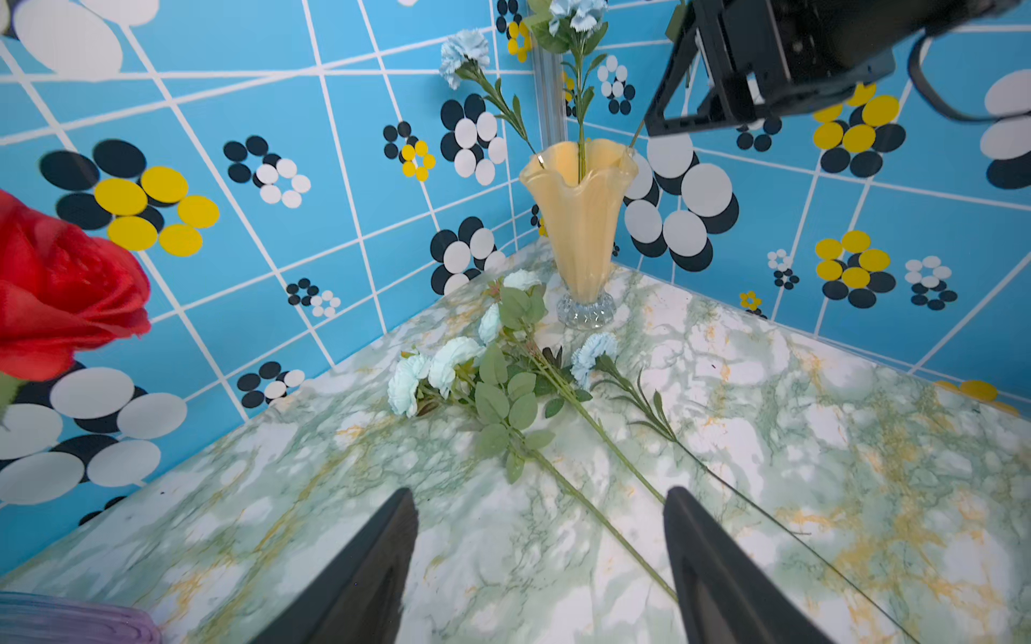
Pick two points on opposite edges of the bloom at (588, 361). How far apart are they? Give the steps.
Actual size ≈ 7.0 cm
Opposite edges: (574, 376), (613, 335)
Size in pixels = √((613 − 574)² + (376 − 335)²) = 57 px
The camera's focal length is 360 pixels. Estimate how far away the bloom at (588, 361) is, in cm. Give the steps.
Depth = focal length × actual size ÷ size in pixels = 360 × 7.0 ÷ 57 = 44.2 cm
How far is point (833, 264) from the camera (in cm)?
48.4
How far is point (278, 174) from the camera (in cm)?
43.4
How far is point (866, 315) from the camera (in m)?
0.48
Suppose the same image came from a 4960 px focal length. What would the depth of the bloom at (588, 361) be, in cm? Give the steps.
Depth = focal length × actual size ÷ size in pixels = 4960 × 7.0 ÷ 57 = 609.1 cm
